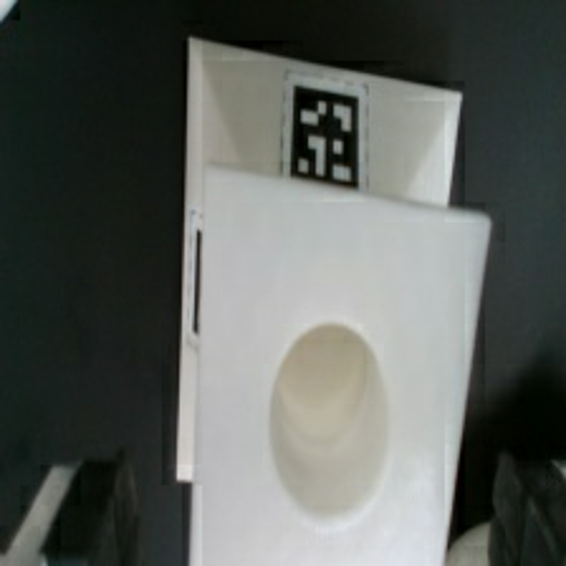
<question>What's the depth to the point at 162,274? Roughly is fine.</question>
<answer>14 cm</answer>
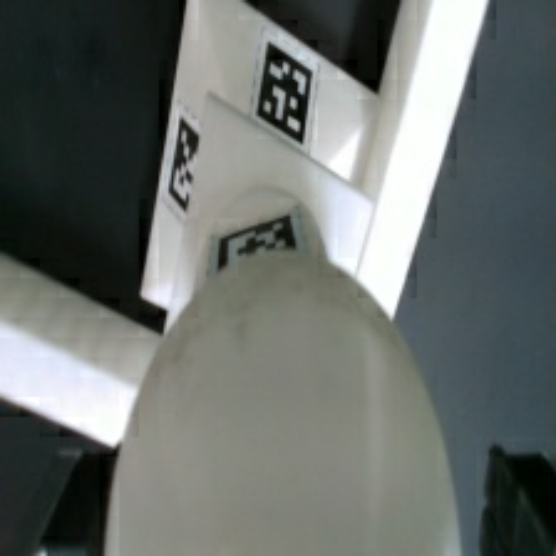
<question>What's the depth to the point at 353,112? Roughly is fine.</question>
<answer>17 cm</answer>
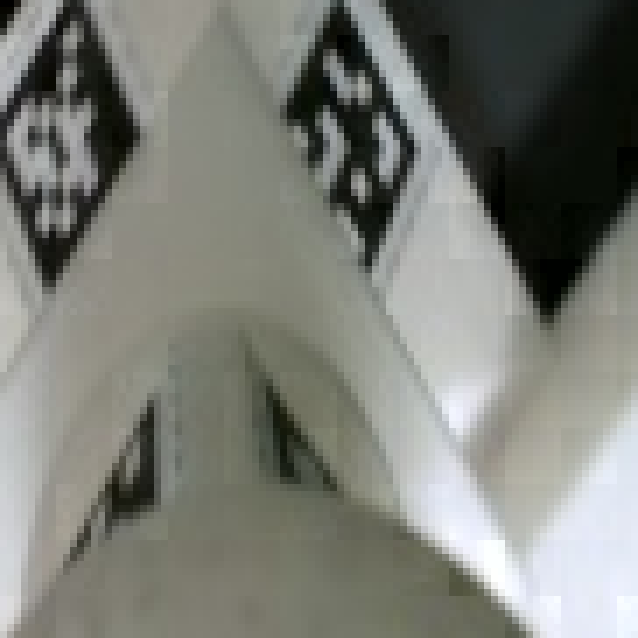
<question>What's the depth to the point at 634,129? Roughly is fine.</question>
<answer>20 cm</answer>
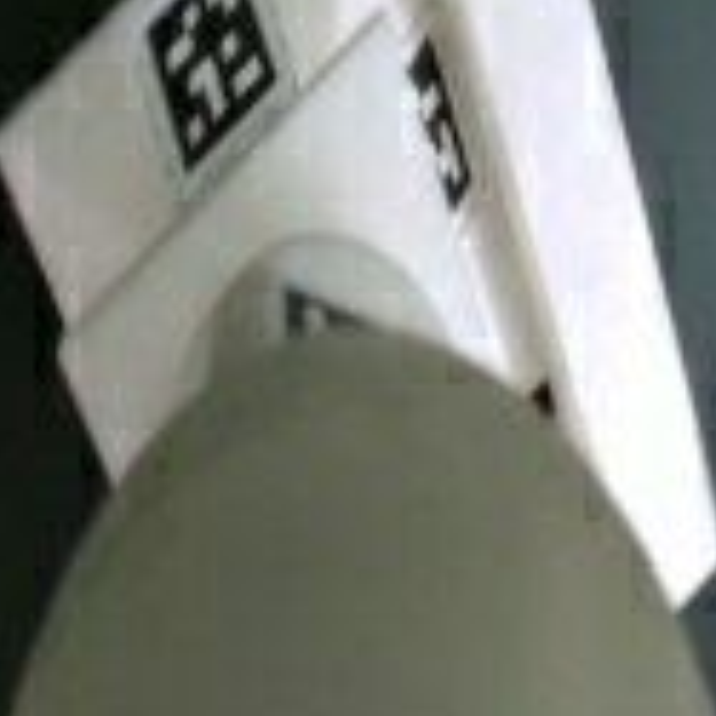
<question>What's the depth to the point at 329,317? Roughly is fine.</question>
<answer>11 cm</answer>
